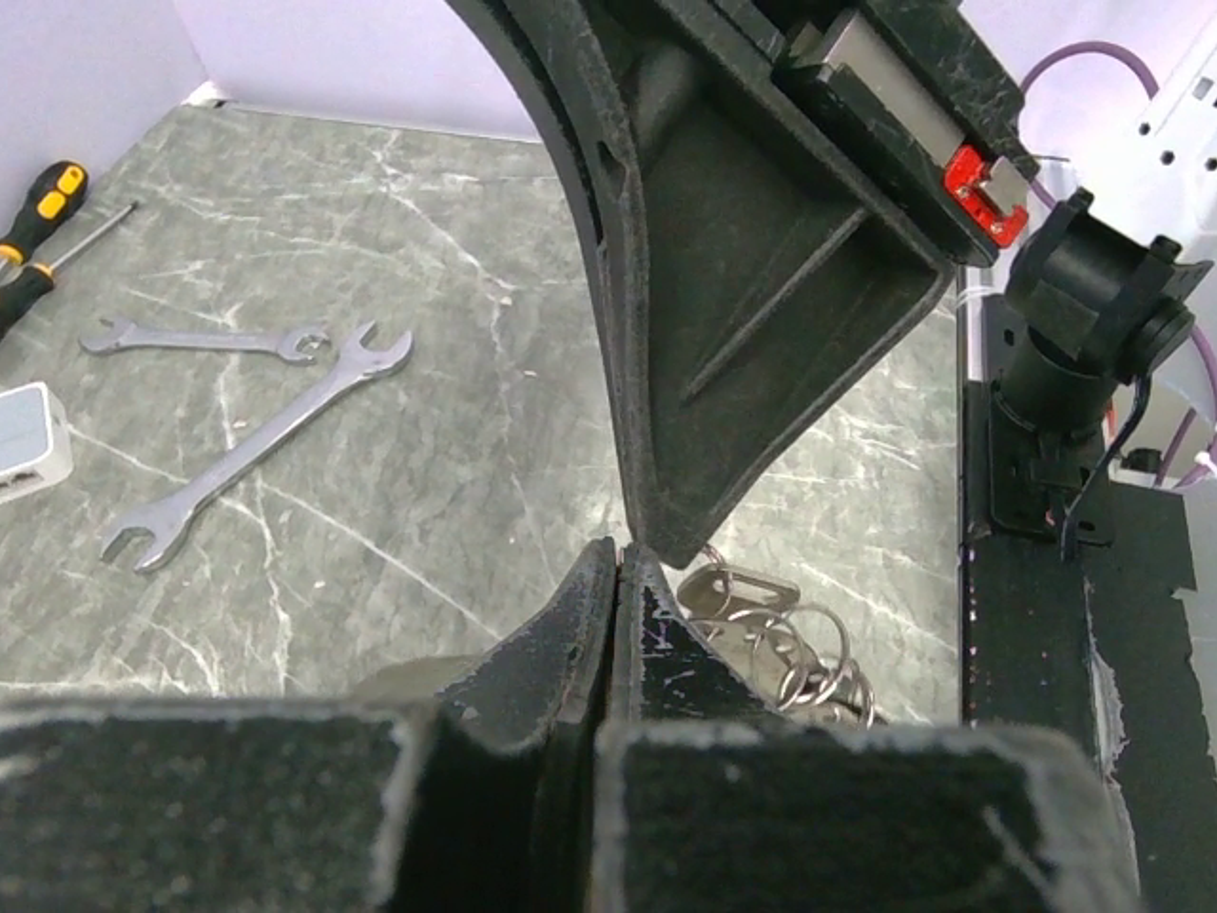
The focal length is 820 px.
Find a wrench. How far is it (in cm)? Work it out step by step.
Location: (295, 343)
Edges: (86, 334), (322, 344)
Size in pixels = √((322 - 86)² + (344 - 334)²) = 236 px
Real size ≈ 16.7 cm
Depth = focal length × real size / size in pixels = 820 × 16.7 / 236 = 58.0 cm
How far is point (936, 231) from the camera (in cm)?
14.2
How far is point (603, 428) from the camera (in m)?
0.519
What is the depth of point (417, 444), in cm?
51.3
